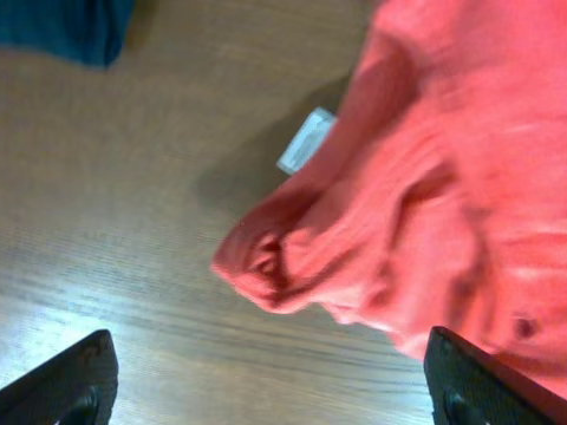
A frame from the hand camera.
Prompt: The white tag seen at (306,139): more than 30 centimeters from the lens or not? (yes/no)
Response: No

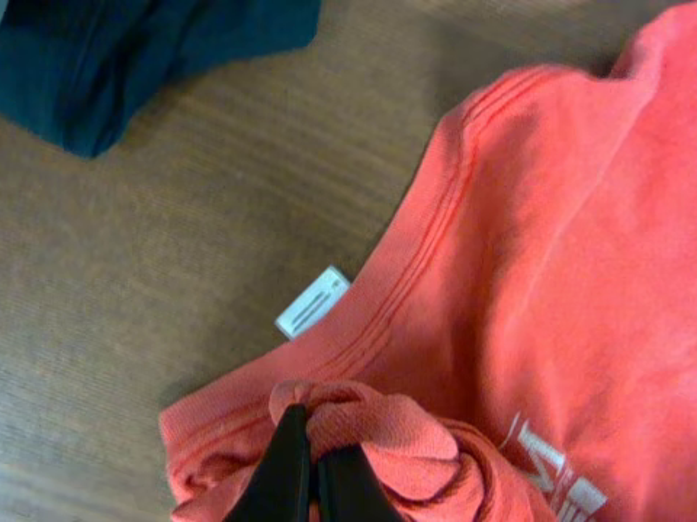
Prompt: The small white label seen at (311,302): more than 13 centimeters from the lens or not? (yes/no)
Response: Yes

